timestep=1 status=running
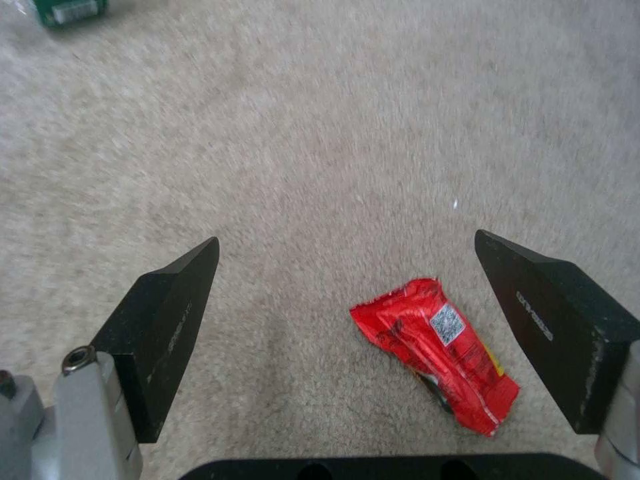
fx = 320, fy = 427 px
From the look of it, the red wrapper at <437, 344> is 16.1 centimeters from the camera.
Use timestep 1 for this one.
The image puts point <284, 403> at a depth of 16.0 centimeters.
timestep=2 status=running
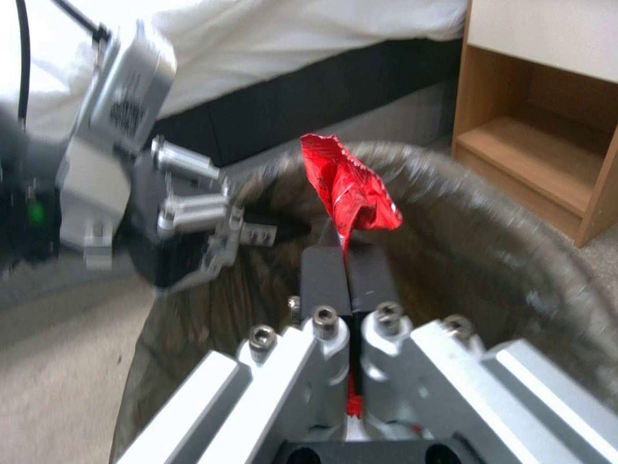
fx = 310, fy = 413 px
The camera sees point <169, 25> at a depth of 53.9 centimeters.
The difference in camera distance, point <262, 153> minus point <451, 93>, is -19.0 centimeters.
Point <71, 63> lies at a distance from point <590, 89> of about 124.5 centimeters.
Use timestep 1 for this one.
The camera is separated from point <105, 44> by 27.4 centimeters.
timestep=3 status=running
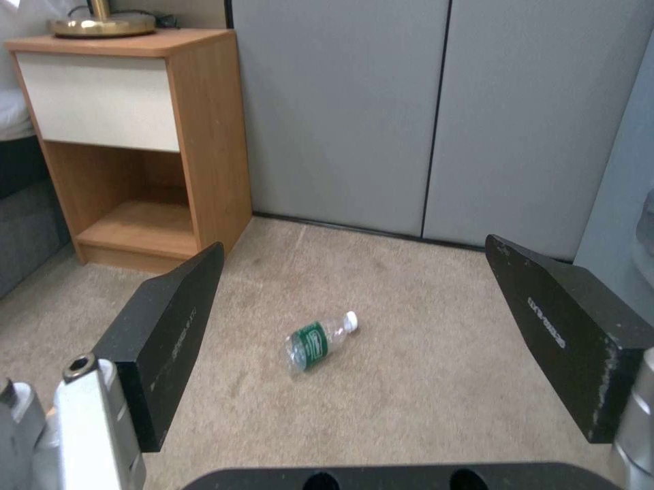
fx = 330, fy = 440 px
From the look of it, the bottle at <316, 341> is 66.3 centimeters from the camera.
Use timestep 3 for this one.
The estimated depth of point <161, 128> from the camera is 69.4 centimeters.
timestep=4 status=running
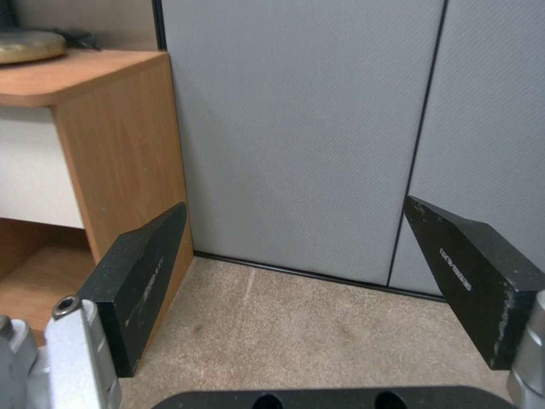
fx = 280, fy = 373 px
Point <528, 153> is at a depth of 53.2 centimeters.
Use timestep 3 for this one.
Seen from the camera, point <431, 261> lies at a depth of 92.5 centimeters.
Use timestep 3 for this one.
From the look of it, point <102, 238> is 91.4 centimeters from the camera.
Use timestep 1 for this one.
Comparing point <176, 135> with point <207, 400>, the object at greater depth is point <176, 135>.
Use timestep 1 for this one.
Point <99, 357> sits 7.5 centimeters from the camera.
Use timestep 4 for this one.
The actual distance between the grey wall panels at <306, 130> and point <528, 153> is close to 43.3 centimeters.
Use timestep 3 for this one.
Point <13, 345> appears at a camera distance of 74.4 centimeters.
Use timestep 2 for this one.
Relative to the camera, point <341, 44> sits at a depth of 74.4 centimeters.
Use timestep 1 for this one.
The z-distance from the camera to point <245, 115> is 25.0 centimeters.
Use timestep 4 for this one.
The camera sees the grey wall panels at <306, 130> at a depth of 60.7 centimeters.
